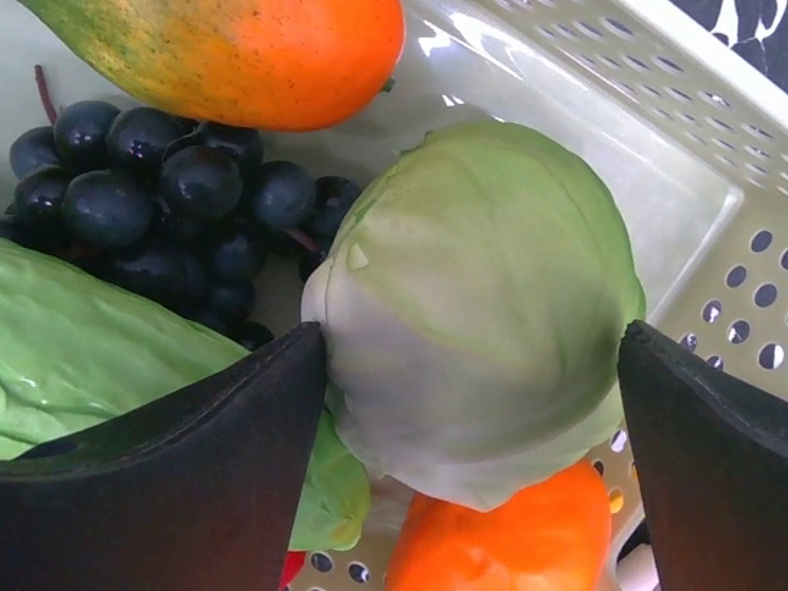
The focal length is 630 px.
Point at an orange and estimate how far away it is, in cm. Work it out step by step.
Location: (515, 539)
Edges: (404, 524), (611, 524)
Apparent size = 611 − 404 = 207 px
True size ≈ 6.3 cm
Distance from the camera = focal length × true size / apparent size = 630 × 6.3 / 207 = 19.2 cm
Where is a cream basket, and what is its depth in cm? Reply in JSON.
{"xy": [731, 231], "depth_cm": 22.9}
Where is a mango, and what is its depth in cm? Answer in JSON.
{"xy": [226, 0], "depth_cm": 12.8}
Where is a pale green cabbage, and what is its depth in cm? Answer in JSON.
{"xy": [477, 290], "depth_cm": 12.3}
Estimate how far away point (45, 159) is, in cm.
16.5
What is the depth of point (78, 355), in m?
0.115
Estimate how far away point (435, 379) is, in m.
0.125
